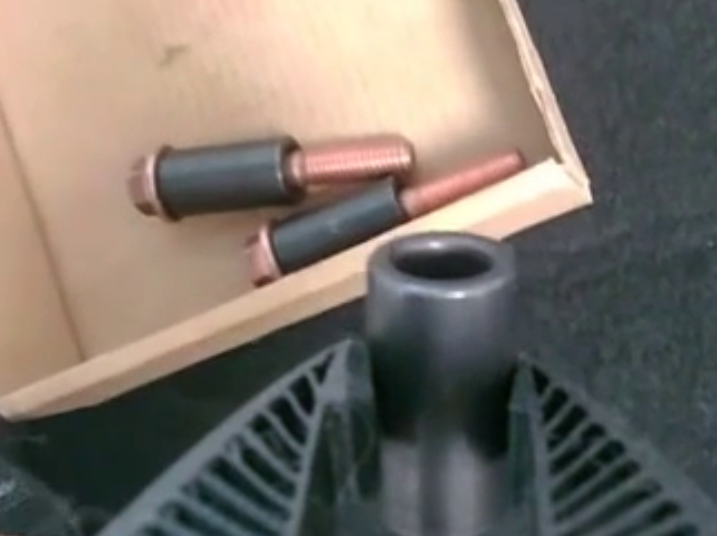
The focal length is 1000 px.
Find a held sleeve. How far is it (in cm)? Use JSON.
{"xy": [439, 448], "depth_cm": 12.7}
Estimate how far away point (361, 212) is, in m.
0.25
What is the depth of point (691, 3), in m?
0.25
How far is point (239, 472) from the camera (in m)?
0.11
